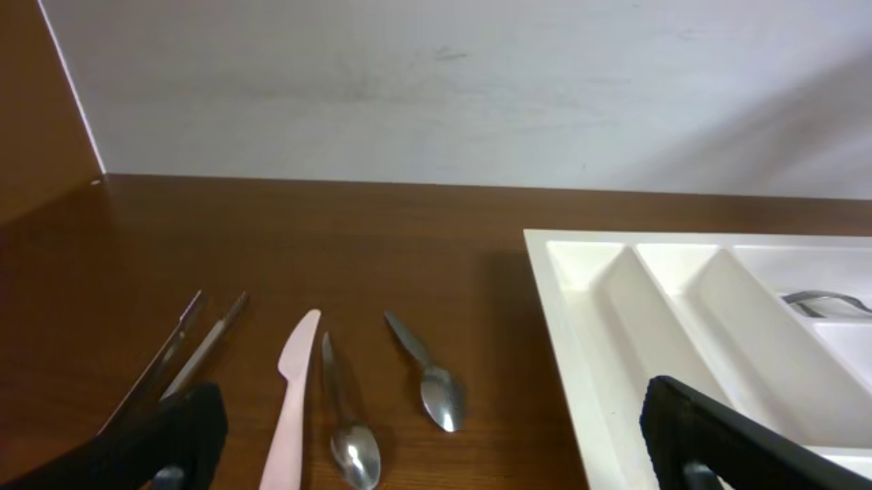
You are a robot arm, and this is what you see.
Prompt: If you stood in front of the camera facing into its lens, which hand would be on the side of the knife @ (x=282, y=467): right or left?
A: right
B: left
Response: A

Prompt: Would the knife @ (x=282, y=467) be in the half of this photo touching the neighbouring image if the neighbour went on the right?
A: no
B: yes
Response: A

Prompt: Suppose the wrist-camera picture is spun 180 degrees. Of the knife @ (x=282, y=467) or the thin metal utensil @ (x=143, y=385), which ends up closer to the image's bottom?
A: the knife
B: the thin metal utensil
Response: B

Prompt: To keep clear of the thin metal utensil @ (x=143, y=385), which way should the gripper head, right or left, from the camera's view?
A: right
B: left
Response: A

